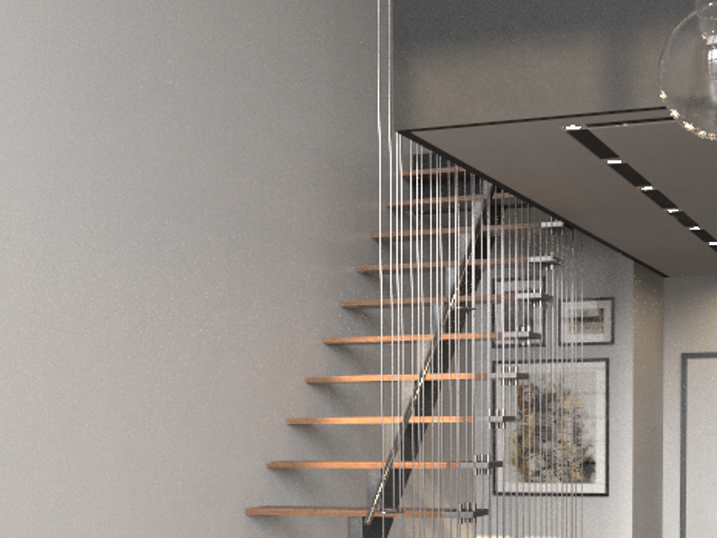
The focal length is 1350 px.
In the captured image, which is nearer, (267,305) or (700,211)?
(267,305)

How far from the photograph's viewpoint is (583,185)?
6635 mm

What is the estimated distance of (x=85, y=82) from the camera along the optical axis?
5.62m

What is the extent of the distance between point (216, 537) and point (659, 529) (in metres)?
5.15

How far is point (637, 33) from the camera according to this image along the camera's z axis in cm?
508

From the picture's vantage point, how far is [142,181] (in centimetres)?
595

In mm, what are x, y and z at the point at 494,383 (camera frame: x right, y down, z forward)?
(996, 831, 9924)

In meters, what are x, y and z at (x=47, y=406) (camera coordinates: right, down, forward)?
(-1.18, 0.52, 5.18)

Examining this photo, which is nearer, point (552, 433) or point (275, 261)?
point (275, 261)

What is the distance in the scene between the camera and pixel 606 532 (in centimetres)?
950

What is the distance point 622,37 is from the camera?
511cm

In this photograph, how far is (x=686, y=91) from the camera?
2.41 m

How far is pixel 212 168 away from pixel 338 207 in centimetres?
145

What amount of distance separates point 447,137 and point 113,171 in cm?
138

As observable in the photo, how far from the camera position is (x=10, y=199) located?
510cm

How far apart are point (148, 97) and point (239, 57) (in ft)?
2.99

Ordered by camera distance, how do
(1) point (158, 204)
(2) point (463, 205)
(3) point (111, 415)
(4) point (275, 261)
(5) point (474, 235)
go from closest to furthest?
1. (3) point (111, 415)
2. (1) point (158, 204)
3. (5) point (474, 235)
4. (4) point (275, 261)
5. (2) point (463, 205)

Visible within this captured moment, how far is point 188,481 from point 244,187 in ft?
5.02

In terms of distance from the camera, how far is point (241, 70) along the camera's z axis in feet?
22.5

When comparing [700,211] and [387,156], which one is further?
[387,156]

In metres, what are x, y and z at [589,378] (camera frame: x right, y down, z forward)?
(1.66, 0.77, 9.65)

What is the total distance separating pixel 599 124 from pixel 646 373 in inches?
197

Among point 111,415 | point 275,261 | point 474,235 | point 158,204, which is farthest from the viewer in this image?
point 275,261
